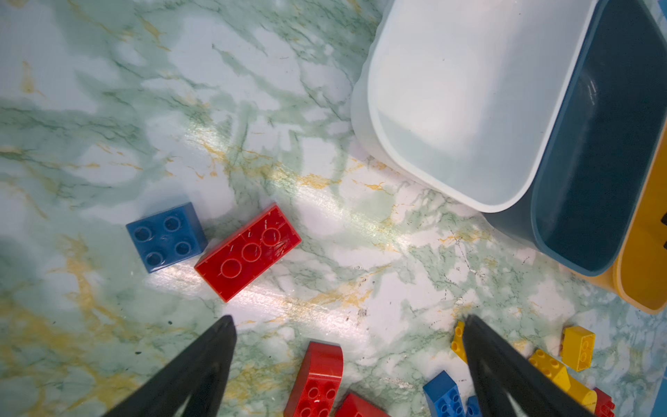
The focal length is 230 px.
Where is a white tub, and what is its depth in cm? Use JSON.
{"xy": [462, 84], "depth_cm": 23.6}
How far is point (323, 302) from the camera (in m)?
0.212
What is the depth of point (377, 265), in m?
0.227
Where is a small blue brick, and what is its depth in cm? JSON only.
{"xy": [167, 236], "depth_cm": 15.0}
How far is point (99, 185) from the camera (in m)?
0.150
